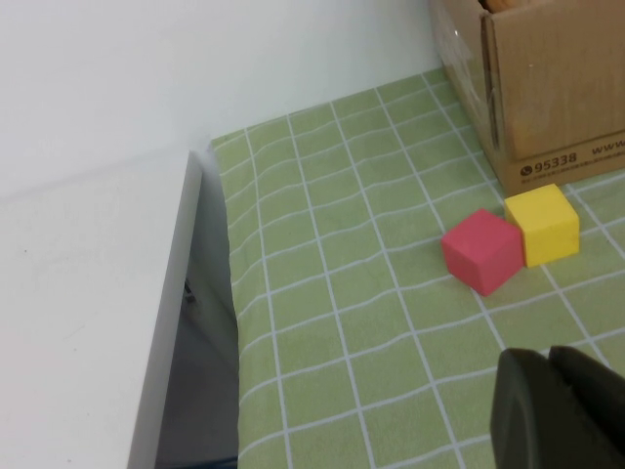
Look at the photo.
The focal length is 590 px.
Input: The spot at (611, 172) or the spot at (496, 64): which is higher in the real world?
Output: The spot at (496, 64) is higher.
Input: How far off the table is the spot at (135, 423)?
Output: Its height is 0.0 cm.
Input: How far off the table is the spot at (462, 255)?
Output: It's 3.5 cm up.
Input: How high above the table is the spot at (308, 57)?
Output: It's 6.1 cm up.
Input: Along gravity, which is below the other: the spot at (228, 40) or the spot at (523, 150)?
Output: It's the spot at (523, 150).
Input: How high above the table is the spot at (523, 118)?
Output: Its height is 8.4 cm.
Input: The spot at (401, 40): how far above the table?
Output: Its height is 4.6 cm.
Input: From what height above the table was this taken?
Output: The camera is at 34.3 cm.
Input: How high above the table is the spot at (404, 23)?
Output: It's 6.4 cm up.
